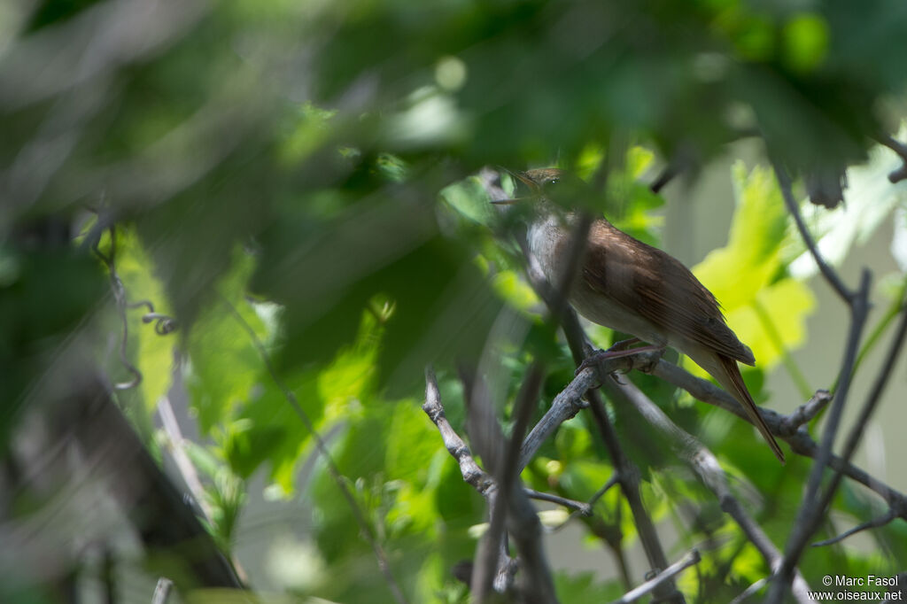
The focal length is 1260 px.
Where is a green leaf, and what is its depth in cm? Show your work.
Location: (756, 273)
Opposite edges: (742, 164), (765, 367)
Span in pixels = √((765 - 742)² + (367 - 164)²) = 204 px
Actual span ≈ 8.3 cm
Depth = focal length · actual span / span in pixels = 1260 · 8.3 / 204 = 51.3 cm
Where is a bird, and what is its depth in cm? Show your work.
Location: (638, 290)
Opposite edges: (507, 171), (782, 453)
Span in pixels = √((782 - 507)² + (453 - 171)²) = 394 px
Actual span ≈ 15.7 cm
Depth = focal length · actual span / span in pixels = 1260 · 15.7 / 394 = 50.2 cm
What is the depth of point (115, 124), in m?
0.24
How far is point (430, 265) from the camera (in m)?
0.25
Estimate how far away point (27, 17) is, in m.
0.24
